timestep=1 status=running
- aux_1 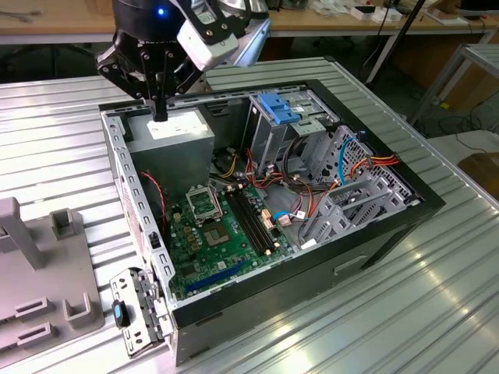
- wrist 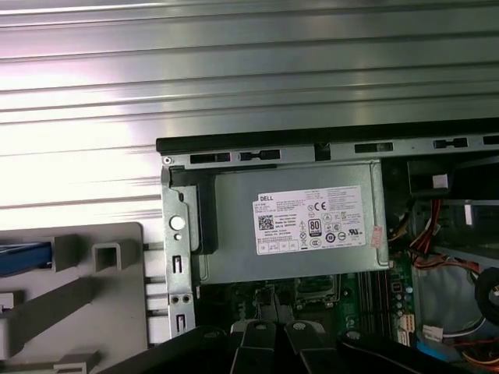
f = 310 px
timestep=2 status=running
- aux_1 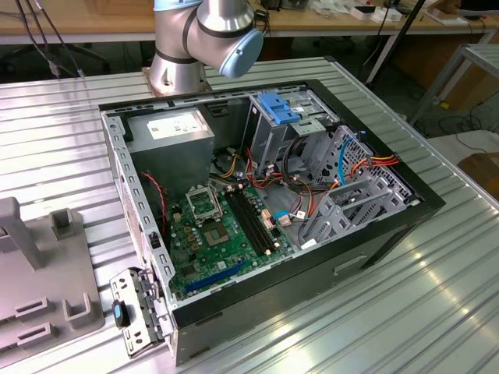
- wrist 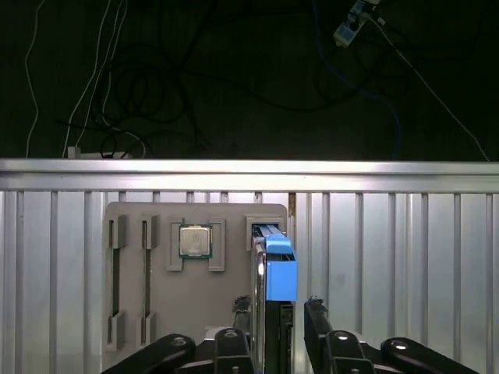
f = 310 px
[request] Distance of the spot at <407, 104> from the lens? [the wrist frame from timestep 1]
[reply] The distance between the camera and the spot at <407, 104> comes out to 38.3 cm.
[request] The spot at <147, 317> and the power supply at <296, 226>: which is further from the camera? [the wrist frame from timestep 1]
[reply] Checking the spot at <147, 317> against the power supply at <296, 226>, the farther from the camera turns out to be the spot at <147, 317>.
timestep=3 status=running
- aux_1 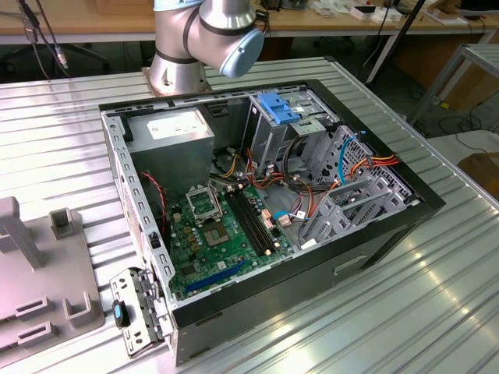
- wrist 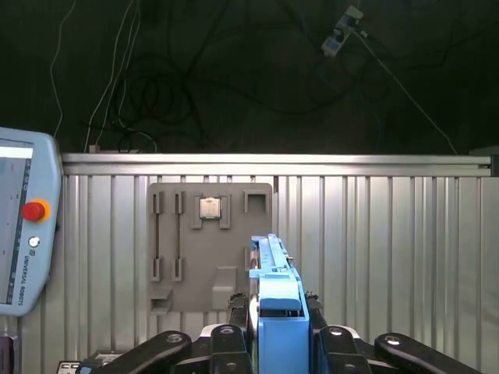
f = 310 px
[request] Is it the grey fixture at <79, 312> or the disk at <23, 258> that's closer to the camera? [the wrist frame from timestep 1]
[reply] Checking the grey fixture at <79, 312> against the disk at <23, 258>, the one with less depth is the disk.
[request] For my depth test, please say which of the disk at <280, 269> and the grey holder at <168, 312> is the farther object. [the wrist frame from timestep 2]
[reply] Comparing the grey holder at <168, 312> and the disk at <280, 269>, the more distant object is the grey holder.
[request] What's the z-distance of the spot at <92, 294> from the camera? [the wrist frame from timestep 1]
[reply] The distance from the camera to the spot at <92, 294> is 35.9 cm.
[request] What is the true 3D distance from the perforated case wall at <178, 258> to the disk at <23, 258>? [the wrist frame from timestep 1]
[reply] The disk at <23, 258> lies at a distance from the perforated case wall at <178, 258> of about 18.6 cm.
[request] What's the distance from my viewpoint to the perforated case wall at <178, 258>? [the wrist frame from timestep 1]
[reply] The camera sees the perforated case wall at <178, 258> at a depth of 19.9 cm.
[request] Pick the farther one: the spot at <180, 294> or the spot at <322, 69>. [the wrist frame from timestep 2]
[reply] When the spot at <180, 294> and the spot at <322, 69> are compared by camera distance, the farther is the spot at <322, 69>.
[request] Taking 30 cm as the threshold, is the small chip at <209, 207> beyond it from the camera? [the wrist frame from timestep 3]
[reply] yep
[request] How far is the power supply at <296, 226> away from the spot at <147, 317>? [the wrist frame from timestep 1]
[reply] The direct distance between the power supply at <296, 226> and the spot at <147, 317> works out to 24.7 cm.
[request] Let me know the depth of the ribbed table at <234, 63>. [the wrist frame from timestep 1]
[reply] The camera sees the ribbed table at <234, 63> at a depth of 38.0 cm.
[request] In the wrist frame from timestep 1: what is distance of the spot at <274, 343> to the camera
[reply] The camera is separated from the spot at <274, 343> by 10.0 cm.
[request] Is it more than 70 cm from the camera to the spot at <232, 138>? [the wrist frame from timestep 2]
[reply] yep
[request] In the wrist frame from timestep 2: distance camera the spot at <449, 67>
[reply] The camera sees the spot at <449, 67> at a depth of 121.3 cm.
